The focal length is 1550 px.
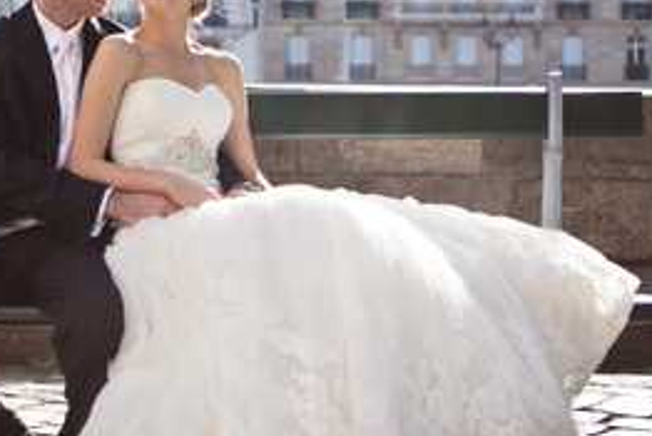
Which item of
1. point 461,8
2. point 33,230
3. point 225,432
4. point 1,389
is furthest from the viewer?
point 461,8

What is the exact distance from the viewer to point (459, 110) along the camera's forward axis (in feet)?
16.8

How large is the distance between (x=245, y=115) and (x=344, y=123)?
66cm

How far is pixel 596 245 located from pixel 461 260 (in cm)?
477

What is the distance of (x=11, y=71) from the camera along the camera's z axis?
4.42 meters

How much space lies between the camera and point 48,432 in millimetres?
5389

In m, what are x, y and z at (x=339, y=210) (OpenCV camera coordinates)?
(0.03, -0.02, 3.78)

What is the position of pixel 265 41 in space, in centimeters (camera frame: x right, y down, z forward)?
(-251, -728, 6350)

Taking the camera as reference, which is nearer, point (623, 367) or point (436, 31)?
point (623, 367)

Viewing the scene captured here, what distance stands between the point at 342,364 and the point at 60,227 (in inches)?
46.1

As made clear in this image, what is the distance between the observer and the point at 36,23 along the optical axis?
14.6ft

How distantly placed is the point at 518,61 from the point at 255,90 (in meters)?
59.3

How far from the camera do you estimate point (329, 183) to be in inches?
333

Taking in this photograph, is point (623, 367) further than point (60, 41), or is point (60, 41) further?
point (623, 367)

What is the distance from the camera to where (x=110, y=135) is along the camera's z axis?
4.47 m

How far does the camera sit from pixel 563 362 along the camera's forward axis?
4.05 m

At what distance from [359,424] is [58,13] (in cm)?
175

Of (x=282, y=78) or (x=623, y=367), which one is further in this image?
(x=282, y=78)

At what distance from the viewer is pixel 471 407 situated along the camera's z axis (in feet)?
11.8

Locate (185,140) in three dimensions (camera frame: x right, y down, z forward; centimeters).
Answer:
(-41, -22, 450)

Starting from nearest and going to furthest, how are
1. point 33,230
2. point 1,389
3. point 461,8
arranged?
point 33,230 → point 1,389 → point 461,8

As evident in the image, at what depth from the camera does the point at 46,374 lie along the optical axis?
665 cm

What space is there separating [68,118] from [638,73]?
61.7 meters
